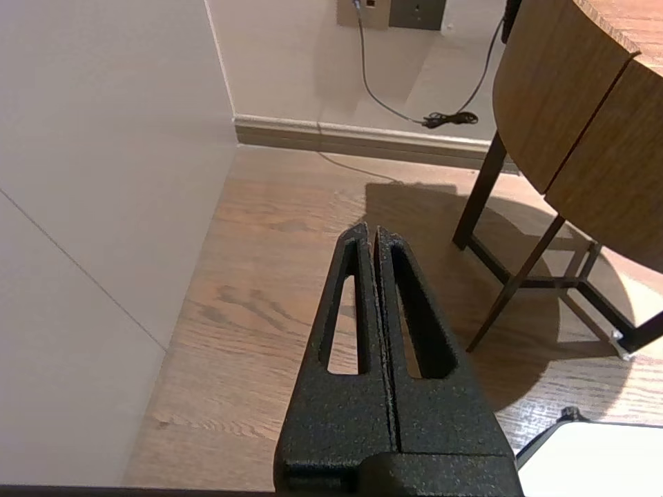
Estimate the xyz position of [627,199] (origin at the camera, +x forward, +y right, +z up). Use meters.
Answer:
(0.362, 0.240, 0.040)

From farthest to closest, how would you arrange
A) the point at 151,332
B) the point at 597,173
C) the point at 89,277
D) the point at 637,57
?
the point at 151,332
the point at 89,277
the point at 597,173
the point at 637,57

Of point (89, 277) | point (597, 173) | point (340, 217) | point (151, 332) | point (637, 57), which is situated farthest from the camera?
point (340, 217)

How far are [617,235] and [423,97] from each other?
2.252 ft

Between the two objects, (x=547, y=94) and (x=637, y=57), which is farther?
(x=547, y=94)

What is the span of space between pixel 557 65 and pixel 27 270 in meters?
0.496

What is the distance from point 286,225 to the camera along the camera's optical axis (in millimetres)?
1030

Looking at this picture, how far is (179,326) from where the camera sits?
0.909 meters

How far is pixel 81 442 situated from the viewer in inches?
23.37

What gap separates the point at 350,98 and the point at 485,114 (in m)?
0.307

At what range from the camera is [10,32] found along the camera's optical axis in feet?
1.146

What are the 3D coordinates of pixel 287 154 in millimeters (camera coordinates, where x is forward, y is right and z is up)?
(1139, -111, 238)

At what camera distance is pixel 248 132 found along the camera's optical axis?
1.115m

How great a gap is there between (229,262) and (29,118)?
615 millimetres

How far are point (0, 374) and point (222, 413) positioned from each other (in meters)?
0.470

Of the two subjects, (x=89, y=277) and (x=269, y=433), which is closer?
(x=89, y=277)

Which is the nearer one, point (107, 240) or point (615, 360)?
point (107, 240)

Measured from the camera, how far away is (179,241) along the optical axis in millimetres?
832

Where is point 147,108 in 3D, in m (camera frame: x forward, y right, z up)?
(0.607, -0.248, 0.189)

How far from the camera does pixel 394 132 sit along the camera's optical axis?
108.4 centimetres

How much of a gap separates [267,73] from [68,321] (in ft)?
2.265

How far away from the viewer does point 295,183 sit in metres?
1.090

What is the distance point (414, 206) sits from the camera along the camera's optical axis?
3.442ft
